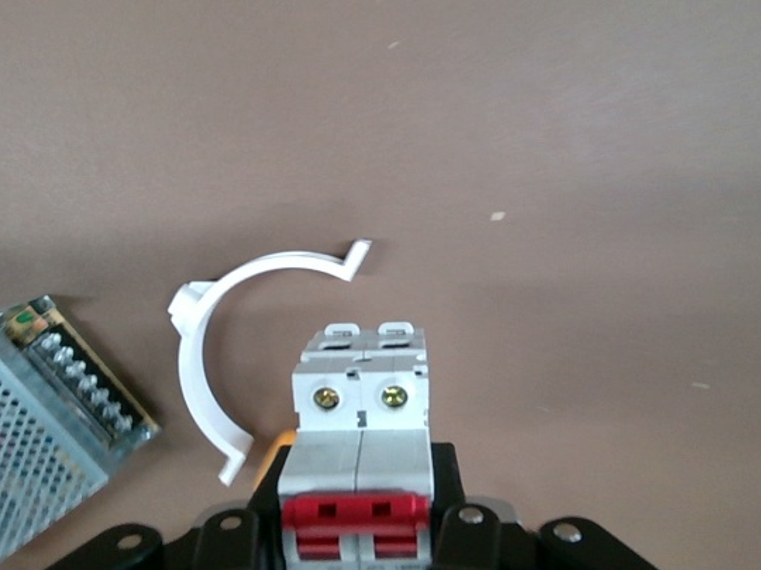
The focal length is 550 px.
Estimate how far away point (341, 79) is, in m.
0.281
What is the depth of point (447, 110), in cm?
28.6
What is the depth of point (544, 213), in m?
0.297
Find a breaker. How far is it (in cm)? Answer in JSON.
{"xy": [355, 483], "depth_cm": 12.5}
